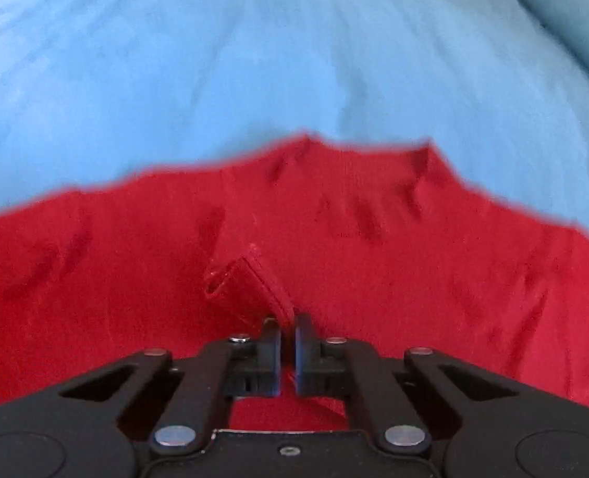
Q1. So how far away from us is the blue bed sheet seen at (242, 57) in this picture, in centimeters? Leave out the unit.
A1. 28.3

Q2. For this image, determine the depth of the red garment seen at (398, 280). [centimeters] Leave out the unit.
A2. 18.8

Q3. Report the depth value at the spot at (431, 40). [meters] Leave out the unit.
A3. 0.377

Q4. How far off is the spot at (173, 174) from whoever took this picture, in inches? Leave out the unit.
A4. 7.9

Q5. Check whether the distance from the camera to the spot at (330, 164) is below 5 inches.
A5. No.

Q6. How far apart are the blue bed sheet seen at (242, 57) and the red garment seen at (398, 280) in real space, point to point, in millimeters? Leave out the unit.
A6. 213

